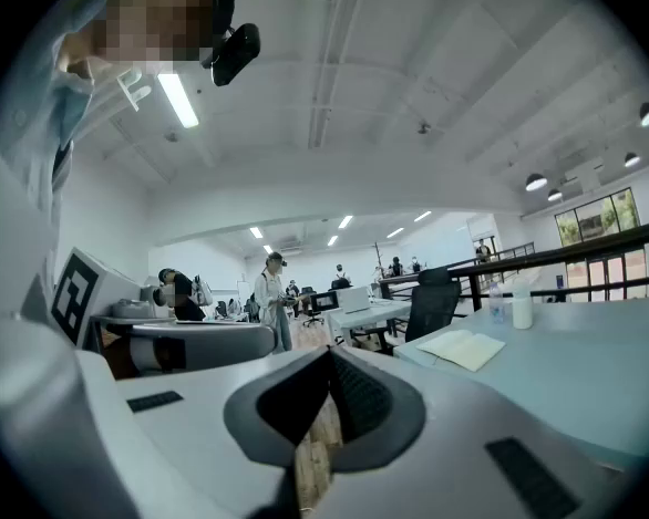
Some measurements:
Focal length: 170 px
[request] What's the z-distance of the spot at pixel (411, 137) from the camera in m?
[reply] ~2.66 m
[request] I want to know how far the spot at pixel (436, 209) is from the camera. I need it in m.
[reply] ~2.95 m
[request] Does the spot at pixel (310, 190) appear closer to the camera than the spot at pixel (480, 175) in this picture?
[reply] Yes
